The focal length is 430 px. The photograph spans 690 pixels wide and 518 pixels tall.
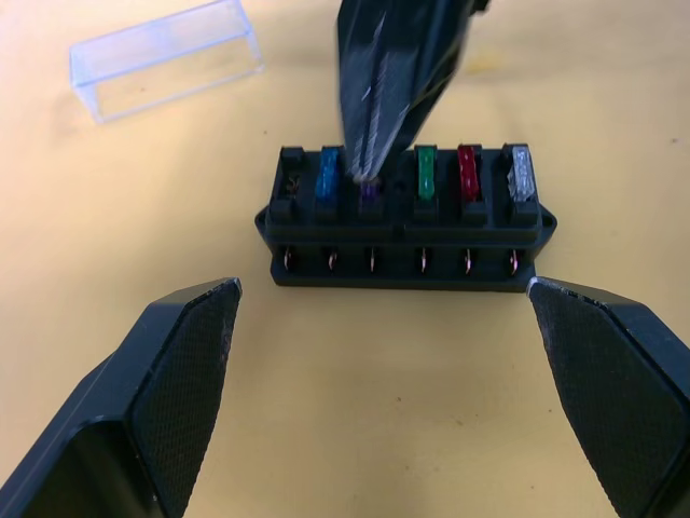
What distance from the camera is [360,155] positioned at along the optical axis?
0.107 metres

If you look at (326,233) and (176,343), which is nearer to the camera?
(176,343)

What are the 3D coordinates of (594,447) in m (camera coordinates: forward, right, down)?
(0.076, 0.045, 0.034)

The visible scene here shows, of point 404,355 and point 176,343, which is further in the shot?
point 404,355

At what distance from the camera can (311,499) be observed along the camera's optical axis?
0.117 m

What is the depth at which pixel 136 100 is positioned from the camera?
0.218 m

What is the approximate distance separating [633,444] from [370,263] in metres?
0.092

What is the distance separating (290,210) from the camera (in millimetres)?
135

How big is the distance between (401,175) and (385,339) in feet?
0.179

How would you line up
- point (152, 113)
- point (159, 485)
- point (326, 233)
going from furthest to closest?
point (152, 113) → point (326, 233) → point (159, 485)

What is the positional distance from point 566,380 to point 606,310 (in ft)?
0.066

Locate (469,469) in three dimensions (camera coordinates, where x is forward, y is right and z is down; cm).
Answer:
(11.6, 3.4, 5.9)

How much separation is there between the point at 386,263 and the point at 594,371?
0.263 feet

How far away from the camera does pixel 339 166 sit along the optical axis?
140 millimetres

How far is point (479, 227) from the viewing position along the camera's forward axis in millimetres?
131

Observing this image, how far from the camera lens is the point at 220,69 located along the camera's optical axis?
8.74 inches

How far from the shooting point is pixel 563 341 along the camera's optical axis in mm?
87
